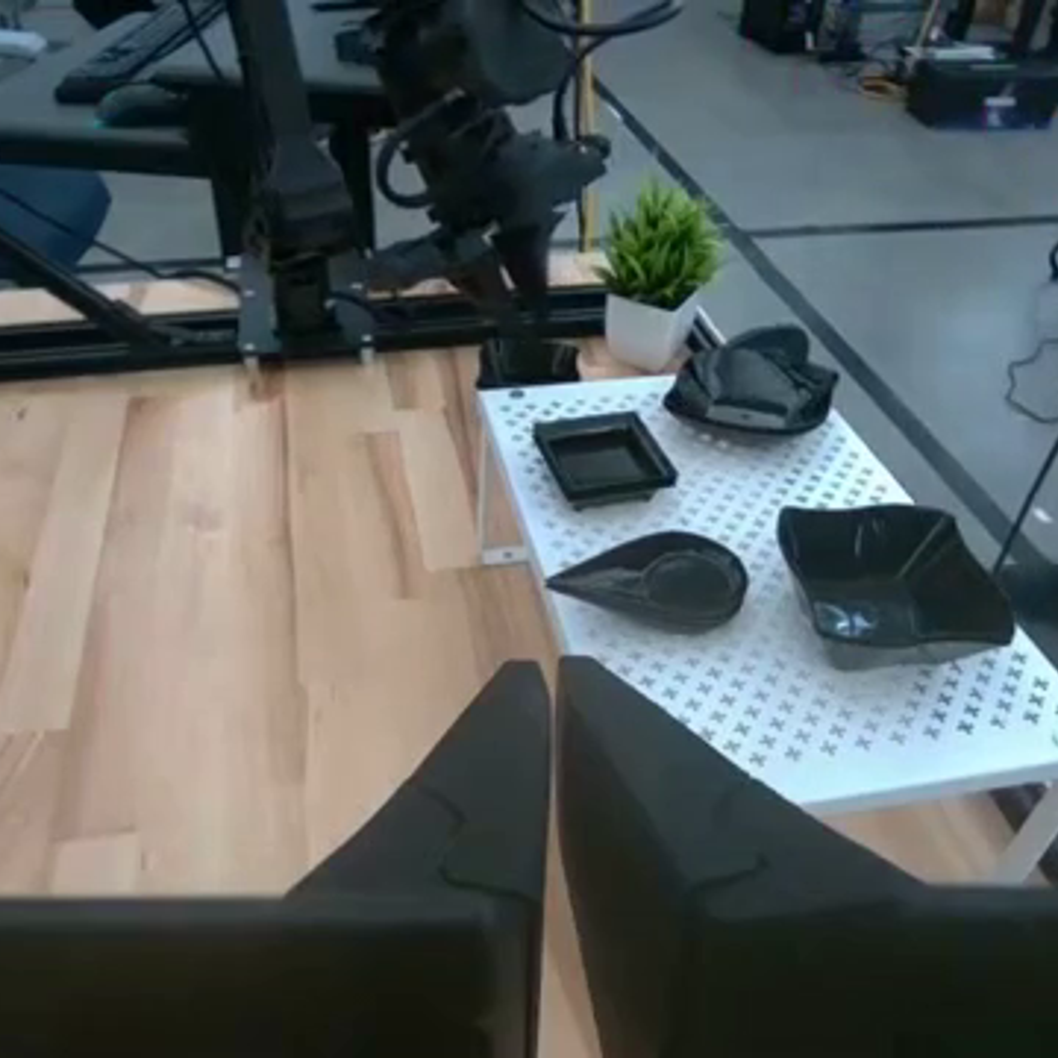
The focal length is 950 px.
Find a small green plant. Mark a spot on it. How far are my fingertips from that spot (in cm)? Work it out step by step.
Where the fingertips would meet: pixel (555, 696), depth ≈ 10.9 cm
Small green plant: pixel (662, 236), depth ≈ 81.0 cm
Ahead = object depth - fingertip depth = 81.0 - 10.9 = 70.1 cm
Right of the fingertips ≈ 16.0 cm
Down from the fingertips ≈ -27.3 cm
Total distance = sqrt(ahead^2 + right^2 + down^2) = sqrt(70.1^2 + 16.0^2 + (-27.3)^2) = 76.9 cm
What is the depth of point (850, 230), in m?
3.253
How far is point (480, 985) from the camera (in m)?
0.034
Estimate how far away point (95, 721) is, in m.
0.574
